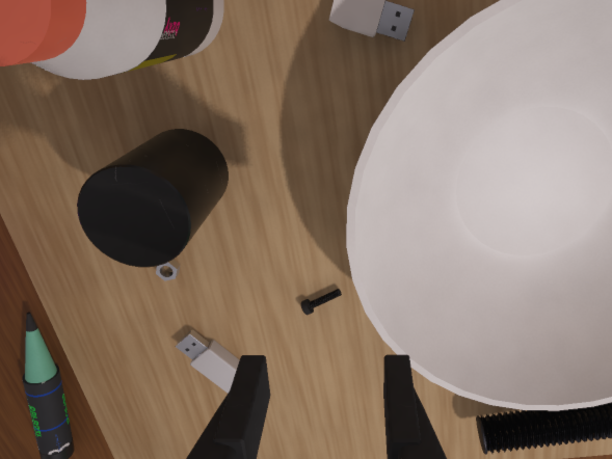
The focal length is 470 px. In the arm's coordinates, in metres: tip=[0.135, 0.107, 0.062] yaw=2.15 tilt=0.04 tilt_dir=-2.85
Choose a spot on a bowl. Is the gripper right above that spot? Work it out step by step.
Bowl: pixel (582, 189)
Going straight down, the gripper lands at: (338, 220)
Offset right in the picture ~ 0.110 m
Offset up in the picture ~ 0.015 m
Picture right, in the arm's axes = (cos(yaw), sin(yaw)) = (cos(2.15), sin(2.15)) = (-0.547, 0.837)
Picture up, in the arm's axes = (-sin(yaw), cos(yaw)) = (-0.837, -0.547)
Move = offset right * picture right + offset up * picture up = 0.110 * (-0.547, 0.837) + 0.015 * (-0.837, -0.547) = (-0.073, 0.084) m
New position = tip + move = (0.135, 0.107) + (-0.073, 0.084) = (0.062, 0.191) m
Distance to move = sqrt((-0.073)**2 + 0.084**2) = 0.111 m
Lined up (within 0.02 m)? 0.111 >= 0.02, so no
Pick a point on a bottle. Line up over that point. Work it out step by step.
Bottle: pixel (69, 18)
Going straight down, the gripper lands at: (338, 220)
Offset right in the picture ~ -0.050 m
Offset up in the picture ~ 0.089 m
Picture right, in the arm's axes = (cos(yaw), sin(yaw)) = (cos(2.15), sin(2.15)) = (-0.547, 0.837)
Picture up, in the arm's axes = (-sin(yaw), cos(yaw)) = (-0.837, -0.547)
Move = offset right * picture right + offset up * picture up = -0.050 * (-0.547, 0.837) + 0.089 * (-0.837, -0.547) = (-0.047, -0.091) m
New position = tip + move = (0.135, 0.107) + (-0.047, -0.091) = (0.088, 0.016) m
Distance to move = sqrt((-0.047)**2 + (-0.091)**2) = 0.102 m
Already lined up (within 0.02 m)? 0.102 >= 0.02, so no
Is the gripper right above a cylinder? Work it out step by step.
Cylinder: pixel (153, 197)
Going straight down, the gripper lands at: (338, 220)
Offset right in the picture ~ -0.061 m
Offset up in the picture ~ 0.033 m
Picture right, in the arm's axes = (cos(yaw), sin(yaw)) = (cos(2.15), sin(2.15)) = (-0.547, 0.837)
Picture up, in the arm's axes = (-sin(yaw), cos(yaw)) = (-0.837, -0.547)
Move = offset right * picture right + offset up * picture up = -0.061 * (-0.547, 0.837) + 0.033 * (-0.837, -0.547) = (0.006, -0.069) m
New position = tip + move = (0.135, 0.107) + (0.006, -0.069) = (0.141, 0.038) m
Distance to move = sqrt(0.006**2 + (-0.069)**2) = 0.069 m
Lined up (within 0.02 m)? 0.069 >= 0.02, so no
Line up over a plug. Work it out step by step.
Plug: pixel (210, 358)
Going straight down, the gripper lands at: (338, 220)
Offset right in the picture ~ -0.069 m
Offset up in the picture ~ -0.074 m
Picture right, in the arm's axes = (cos(yaw), sin(yaw)) = (cos(2.15), sin(2.15)) = (-0.547, 0.837)
Picture up, in the arm's axes = (-sin(yaw), cos(yaw)) = (-0.837, -0.547)
Move = offset right * picture right + offset up * picture up = -0.069 * (-0.547, 0.837) + (-0.074) * (-0.837, -0.547) = (0.100, -0.017) m
New position = tip + move = (0.135, 0.107) + (0.100, -0.017) = (0.235, 0.090) m
Distance to move = sqrt(0.100**2 + (-0.017)**2) = 0.101 m
Already lined up (within 0.02 m)? 0.101 >= 0.02, so no
